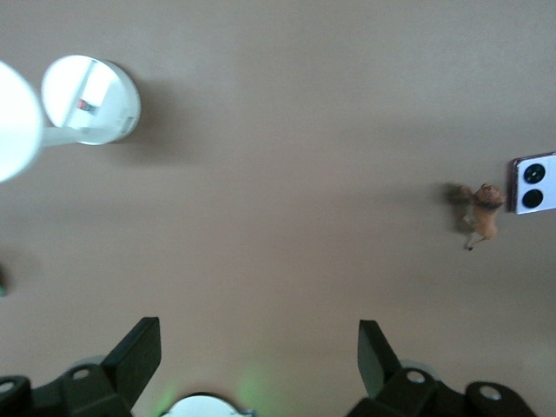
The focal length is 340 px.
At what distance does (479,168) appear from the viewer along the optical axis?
0.52 metres

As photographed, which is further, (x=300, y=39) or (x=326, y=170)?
(x=326, y=170)

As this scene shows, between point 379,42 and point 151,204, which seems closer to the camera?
point 379,42

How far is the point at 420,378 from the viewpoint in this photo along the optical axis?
0.10 metres

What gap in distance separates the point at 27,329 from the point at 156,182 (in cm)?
40.1

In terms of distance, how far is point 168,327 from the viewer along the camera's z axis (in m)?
0.62

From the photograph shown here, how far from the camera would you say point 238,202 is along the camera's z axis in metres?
0.54

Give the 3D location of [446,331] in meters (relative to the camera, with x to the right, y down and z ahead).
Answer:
(0.306, 0.220, 0.616)

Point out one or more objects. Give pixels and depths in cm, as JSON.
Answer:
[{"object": "phone", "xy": [532, 184], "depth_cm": 50.7}, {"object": "white round stand", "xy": [91, 101], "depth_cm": 47.1}, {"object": "lion", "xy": [483, 213], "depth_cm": 48.7}]

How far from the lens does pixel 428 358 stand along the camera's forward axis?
2.087 ft

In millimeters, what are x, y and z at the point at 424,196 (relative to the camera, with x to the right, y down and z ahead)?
(228, -25, 533)

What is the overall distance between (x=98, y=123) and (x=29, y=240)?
262 millimetres

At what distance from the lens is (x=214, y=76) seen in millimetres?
480

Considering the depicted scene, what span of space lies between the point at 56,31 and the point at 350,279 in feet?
1.90

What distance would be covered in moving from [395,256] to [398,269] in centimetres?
2.6

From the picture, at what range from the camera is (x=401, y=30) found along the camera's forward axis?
1.499 ft

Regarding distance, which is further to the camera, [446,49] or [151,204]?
[151,204]

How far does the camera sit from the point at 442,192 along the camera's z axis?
1.741 ft
